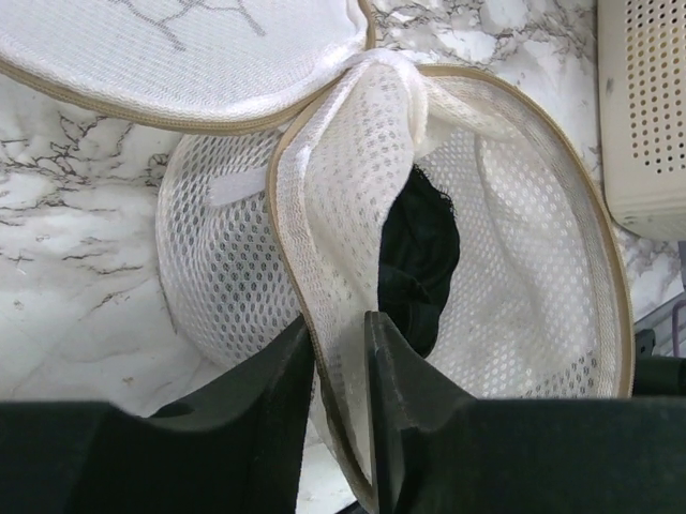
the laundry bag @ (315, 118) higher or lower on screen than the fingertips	higher
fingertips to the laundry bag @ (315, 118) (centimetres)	6
